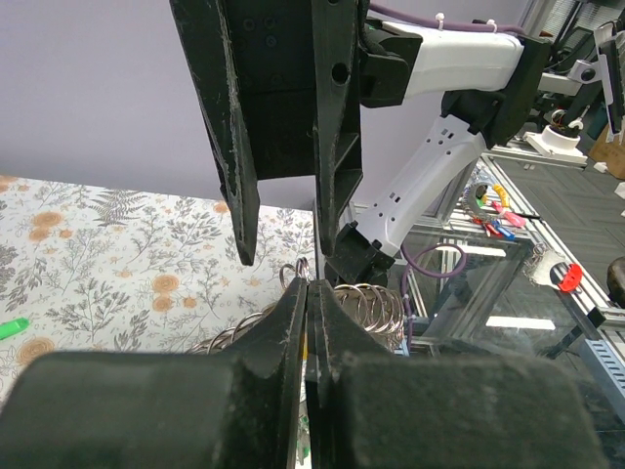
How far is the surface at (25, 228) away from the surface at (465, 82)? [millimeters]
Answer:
706
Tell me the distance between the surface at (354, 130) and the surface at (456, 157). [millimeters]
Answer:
319
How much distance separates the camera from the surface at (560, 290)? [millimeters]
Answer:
753
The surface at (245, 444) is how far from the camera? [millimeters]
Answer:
38
